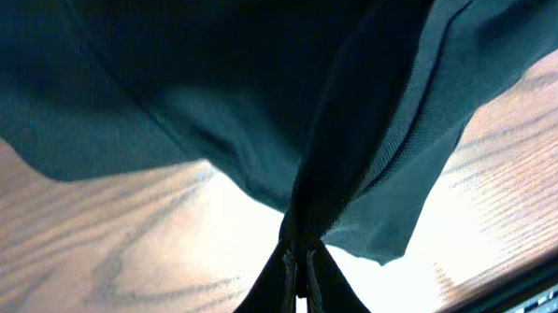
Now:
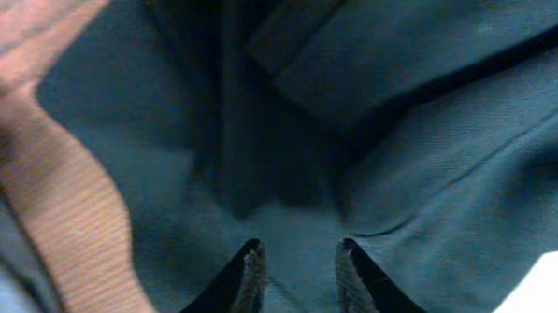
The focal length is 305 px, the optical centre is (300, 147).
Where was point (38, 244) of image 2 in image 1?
out of view
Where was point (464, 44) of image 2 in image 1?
out of view
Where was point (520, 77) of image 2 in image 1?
out of view
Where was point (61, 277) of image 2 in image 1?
out of view
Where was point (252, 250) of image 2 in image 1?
on the gripper
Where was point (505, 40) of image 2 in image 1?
out of view
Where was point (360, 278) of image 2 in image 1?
on the gripper
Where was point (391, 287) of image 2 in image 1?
on the gripper
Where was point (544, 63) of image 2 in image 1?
out of view
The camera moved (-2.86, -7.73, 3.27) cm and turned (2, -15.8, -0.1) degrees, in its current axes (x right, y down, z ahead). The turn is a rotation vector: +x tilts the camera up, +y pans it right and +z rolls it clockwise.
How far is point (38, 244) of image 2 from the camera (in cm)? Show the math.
In image 1: out of view, so can't triangulate
Estimated depth ≈ 16.3 cm
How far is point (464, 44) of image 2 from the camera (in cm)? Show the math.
In image 1: out of view, so can't triangulate
Estimated depth ≈ 10.7 cm
